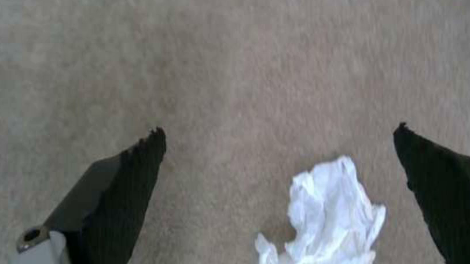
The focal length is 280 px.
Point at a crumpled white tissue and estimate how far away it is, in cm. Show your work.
Location: (321, 237)
Edges: (259, 261), (385, 218)
Apparent size = sqrt((385 - 259)^2 + (261 - 218)^2) = 133 px
Physical size: about 10.0 cm
Depth = focal length * physical size / apparent size = 280 * 10.0 / 133 = 21.1 cm
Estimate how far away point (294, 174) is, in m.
0.237
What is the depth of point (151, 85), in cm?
26.6
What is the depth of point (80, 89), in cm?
28.2
